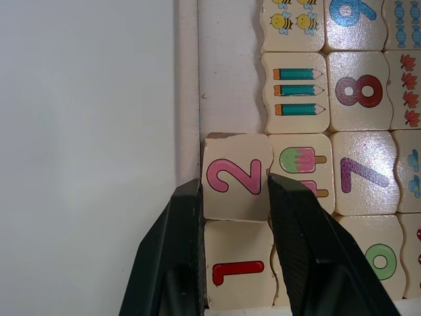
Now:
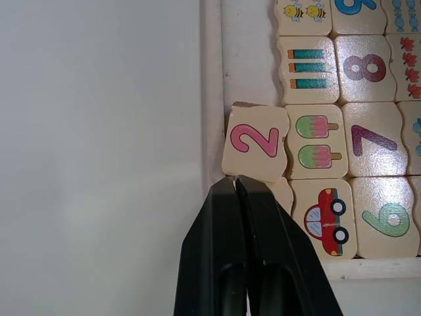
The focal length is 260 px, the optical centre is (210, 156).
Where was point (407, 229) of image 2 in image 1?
[394, 271]
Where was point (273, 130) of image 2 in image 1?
[255, 161]
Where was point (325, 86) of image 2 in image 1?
[314, 113]
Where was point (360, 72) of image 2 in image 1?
[353, 95]
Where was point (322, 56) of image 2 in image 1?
[312, 77]
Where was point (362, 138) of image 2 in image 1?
[352, 173]
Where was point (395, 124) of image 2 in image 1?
[389, 156]
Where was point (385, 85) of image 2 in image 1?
[380, 111]
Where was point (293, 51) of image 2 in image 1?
[280, 71]
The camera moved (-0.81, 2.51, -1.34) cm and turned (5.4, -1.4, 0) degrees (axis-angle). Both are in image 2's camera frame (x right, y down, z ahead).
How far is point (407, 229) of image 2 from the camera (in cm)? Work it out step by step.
In image 1: (394, 271)
Lens distortion: small
Corrected for the turn = (394, 271) rotated by (-5.4, 1.4, 0) degrees = (413, 304)
Disparity in y = 304 - 229 = 75 px
Pixels from centre = 304 - 156 = 148 px
Depth = (focal length * move down - pixels from centre * move ahead) / disparity = (260 * 2.51 - 148 * (-1.34)) / 75 = (652.6 - (-198.32)) / 75 = 850.92 / 75 = 11.3 cm
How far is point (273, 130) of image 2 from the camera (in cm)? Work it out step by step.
In image 1: (255, 161)
Lens distortion: small
Corrected for the turn = (255, 161) rotated by (-5.4, 1.4, 0) degrees = (262, 186)
Disparity in y = 186 - 130 = 56 px
Pixels from centre = 186 - 156 = 30 px
Depth = (focal length * move down - pixels from centre * move ahead) / disparity = (260 * 2.51 - 30 * (-1.34)) / 56 = (652.6 - (-40.2)) / 56 = 692.8 / 56 = 12.4 cm
